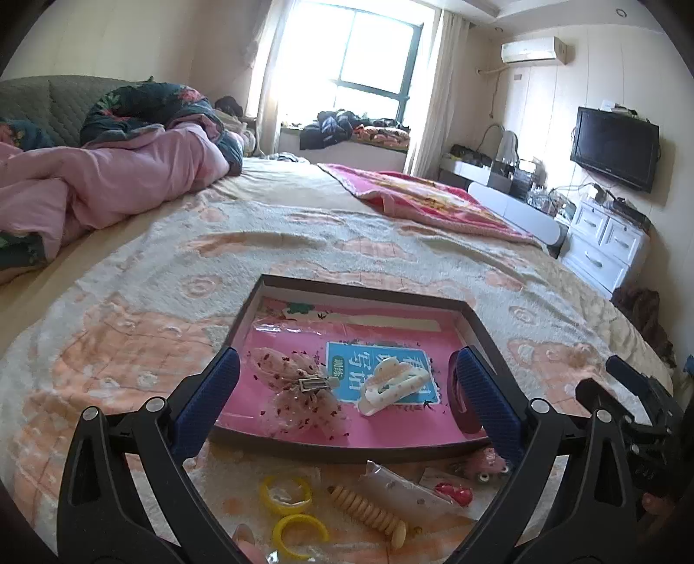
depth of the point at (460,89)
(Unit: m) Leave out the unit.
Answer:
2.29
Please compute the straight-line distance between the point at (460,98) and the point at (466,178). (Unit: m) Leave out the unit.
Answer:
1.06
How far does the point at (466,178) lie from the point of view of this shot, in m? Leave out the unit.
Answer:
2.35
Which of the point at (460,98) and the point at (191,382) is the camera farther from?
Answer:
point at (460,98)
